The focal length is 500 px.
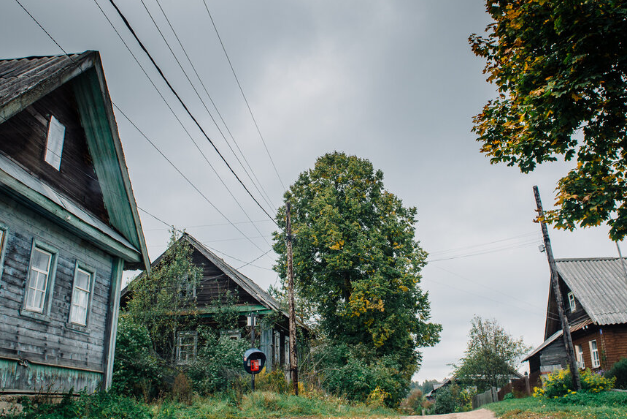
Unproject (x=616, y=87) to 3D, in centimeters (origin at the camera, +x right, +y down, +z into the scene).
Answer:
(459, -184, 734)

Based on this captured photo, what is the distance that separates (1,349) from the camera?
10007 mm

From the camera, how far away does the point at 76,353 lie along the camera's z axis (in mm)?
12543

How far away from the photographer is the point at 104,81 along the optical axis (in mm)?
13415

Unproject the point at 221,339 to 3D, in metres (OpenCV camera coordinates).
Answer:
(-4.20, 5.97, 23.17)

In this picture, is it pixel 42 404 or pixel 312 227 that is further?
pixel 312 227

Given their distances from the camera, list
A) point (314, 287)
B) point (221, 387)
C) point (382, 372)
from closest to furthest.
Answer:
point (221, 387) < point (382, 372) < point (314, 287)

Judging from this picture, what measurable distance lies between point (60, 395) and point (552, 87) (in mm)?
12025

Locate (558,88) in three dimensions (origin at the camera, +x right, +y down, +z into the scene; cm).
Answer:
(364, -180, 725)

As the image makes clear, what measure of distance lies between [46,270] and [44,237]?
2.55ft

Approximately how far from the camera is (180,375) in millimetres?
20365

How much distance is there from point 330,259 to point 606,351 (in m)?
15.7

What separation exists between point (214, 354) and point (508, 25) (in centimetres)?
1887

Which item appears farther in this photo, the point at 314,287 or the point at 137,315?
the point at 314,287

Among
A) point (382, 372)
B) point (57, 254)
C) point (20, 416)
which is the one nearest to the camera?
point (20, 416)

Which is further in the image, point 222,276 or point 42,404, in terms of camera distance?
point 222,276

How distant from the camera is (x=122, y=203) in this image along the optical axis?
1452 centimetres

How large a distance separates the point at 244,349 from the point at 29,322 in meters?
13.2

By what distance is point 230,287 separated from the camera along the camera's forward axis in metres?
27.2

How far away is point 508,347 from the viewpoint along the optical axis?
156 ft

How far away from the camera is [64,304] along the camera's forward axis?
479 inches

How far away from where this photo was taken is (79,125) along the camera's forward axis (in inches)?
529

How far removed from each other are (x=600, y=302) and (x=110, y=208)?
26334 millimetres
